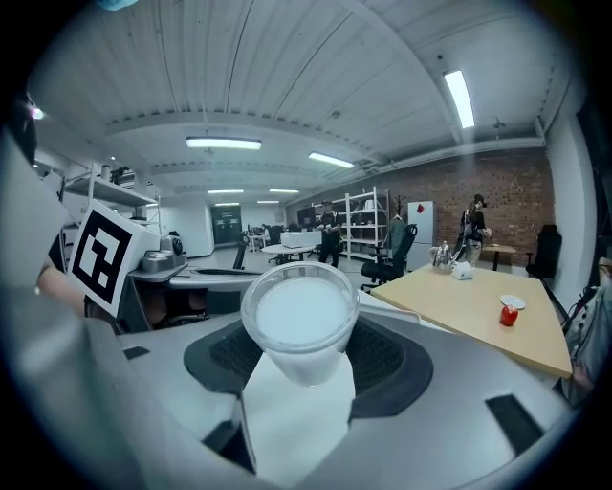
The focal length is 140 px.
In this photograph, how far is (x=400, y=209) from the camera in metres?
2.863

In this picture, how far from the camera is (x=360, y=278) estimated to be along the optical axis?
109.56 inches

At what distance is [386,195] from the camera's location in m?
3.450

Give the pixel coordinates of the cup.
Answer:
[298, 322]

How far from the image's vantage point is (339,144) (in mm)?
2529

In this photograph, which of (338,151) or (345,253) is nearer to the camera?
(338,151)

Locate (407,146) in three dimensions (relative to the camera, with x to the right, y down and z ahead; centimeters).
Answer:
(237.5, -216.2, 257.7)

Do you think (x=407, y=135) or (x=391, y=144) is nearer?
(x=407, y=135)

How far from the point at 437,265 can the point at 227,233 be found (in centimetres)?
690.5

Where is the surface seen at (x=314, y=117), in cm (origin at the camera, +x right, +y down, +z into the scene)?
(14.5, -196.4, 189.3)

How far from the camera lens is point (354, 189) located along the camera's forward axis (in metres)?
4.489

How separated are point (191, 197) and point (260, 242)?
366.9cm

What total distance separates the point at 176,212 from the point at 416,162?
8328mm

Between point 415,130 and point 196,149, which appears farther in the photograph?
point 196,149

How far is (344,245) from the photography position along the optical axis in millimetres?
4679

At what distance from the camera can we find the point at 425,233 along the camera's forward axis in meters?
2.365

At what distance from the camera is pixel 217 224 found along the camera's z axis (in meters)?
5.886

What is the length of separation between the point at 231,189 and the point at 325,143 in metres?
3.559
